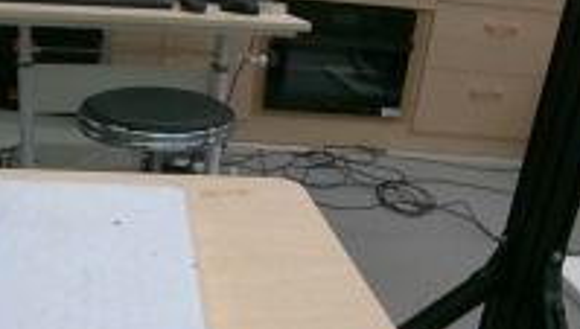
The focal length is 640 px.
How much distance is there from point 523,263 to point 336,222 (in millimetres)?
957

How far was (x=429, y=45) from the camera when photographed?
270.1 centimetres

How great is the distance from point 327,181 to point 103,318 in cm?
213.5

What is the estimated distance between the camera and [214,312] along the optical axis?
1.152 feet

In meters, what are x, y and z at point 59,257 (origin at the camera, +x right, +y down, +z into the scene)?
(-0.136, 0.055, 0.359)

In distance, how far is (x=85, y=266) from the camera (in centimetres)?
35.4

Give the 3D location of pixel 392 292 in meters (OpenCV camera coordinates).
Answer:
(0.264, 0.340, 1.707)

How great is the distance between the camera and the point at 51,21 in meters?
1.359

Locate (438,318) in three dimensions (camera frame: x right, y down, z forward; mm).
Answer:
(275, 291, 1220)

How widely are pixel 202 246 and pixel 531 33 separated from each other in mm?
2611

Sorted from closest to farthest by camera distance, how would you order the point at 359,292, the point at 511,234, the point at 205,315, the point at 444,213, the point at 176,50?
the point at 205,315, the point at 359,292, the point at 511,234, the point at 444,213, the point at 176,50

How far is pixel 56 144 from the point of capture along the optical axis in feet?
7.830

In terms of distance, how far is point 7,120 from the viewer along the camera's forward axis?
2577mm

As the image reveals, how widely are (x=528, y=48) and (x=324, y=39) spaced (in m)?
0.847

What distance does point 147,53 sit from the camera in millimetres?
2482

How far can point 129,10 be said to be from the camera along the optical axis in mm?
1482

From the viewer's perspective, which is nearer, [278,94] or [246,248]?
[246,248]

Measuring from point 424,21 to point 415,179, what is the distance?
64.8 cm

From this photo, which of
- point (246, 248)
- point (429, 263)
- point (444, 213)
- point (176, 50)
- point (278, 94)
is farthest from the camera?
point (278, 94)

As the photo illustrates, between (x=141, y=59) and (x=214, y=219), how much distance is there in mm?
2139

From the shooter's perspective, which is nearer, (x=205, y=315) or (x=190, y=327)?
(x=190, y=327)

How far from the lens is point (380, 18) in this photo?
8.761 ft

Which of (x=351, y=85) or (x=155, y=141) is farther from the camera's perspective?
(x=351, y=85)
